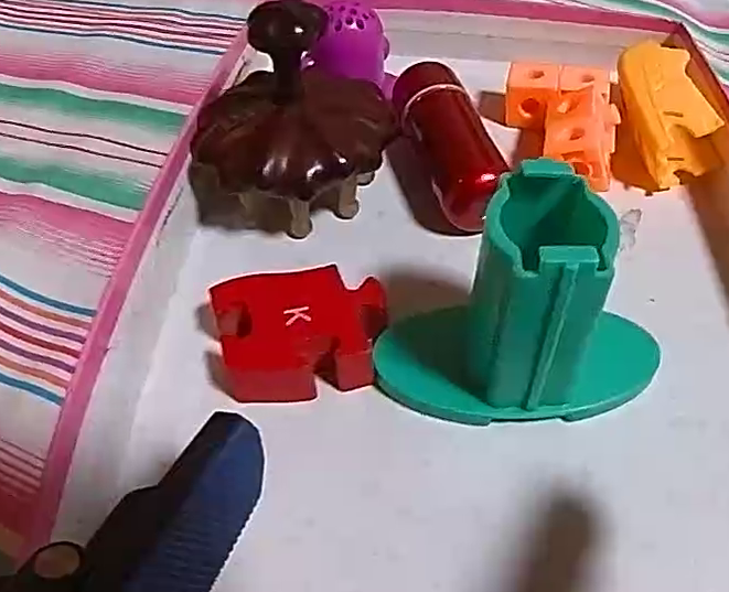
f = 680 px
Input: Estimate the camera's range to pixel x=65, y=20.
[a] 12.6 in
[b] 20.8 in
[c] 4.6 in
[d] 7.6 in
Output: [a] 12.6 in
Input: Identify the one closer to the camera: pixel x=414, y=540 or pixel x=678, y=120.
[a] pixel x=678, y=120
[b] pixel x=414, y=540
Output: [b] pixel x=414, y=540
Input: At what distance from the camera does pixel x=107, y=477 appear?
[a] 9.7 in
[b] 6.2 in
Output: [b] 6.2 in
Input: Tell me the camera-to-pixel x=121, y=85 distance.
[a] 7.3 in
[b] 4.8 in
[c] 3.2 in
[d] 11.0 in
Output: [d] 11.0 in
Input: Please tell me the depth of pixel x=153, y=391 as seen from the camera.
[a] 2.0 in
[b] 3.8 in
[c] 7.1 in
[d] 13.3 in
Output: [c] 7.1 in
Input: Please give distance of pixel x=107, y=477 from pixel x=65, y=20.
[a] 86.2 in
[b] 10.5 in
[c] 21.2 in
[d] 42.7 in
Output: [b] 10.5 in
